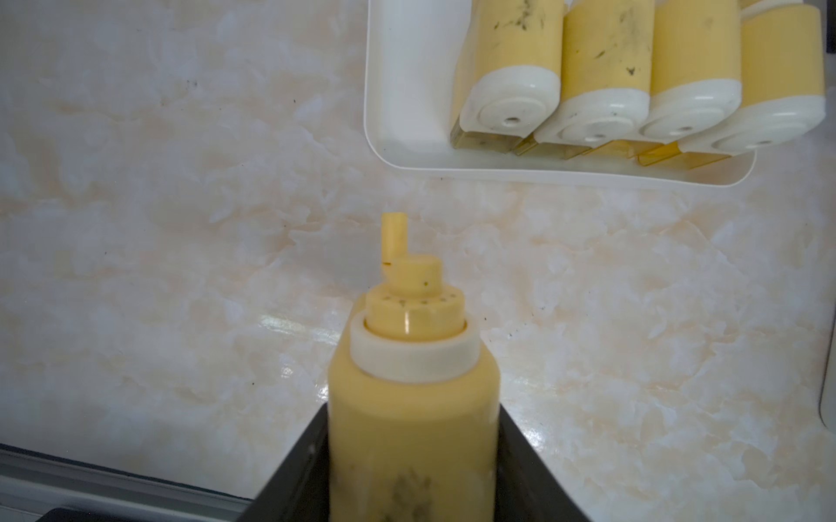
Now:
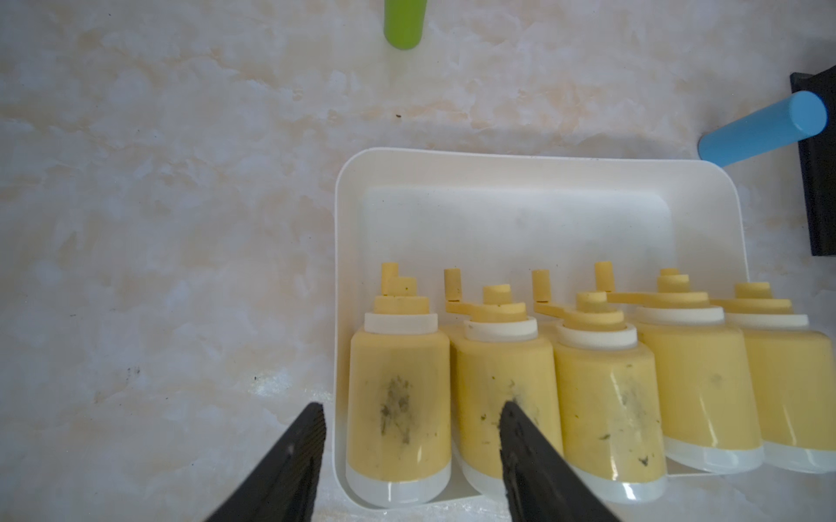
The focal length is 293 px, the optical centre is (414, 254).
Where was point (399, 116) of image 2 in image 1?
out of view
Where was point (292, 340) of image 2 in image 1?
[325, 71]
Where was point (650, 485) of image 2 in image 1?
[633, 92]
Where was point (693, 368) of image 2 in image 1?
[688, 17]
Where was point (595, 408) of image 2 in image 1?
[594, 32]
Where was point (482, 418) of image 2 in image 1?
[495, 27]
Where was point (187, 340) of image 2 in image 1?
[235, 60]
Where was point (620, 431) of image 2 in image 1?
[614, 45]
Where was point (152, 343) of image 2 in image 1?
[206, 60]
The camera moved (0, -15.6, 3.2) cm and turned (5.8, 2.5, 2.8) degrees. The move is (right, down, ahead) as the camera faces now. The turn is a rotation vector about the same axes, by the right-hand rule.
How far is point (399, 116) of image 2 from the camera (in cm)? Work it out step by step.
Match in image 1: out of view, so can't triangulate
Depth ~ 22.1 cm
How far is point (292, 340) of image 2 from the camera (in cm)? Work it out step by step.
Match in image 1: (325, 71)
Lens distortion: small, but non-square pixels can throw off triangulation
Depth ~ 19.5 cm
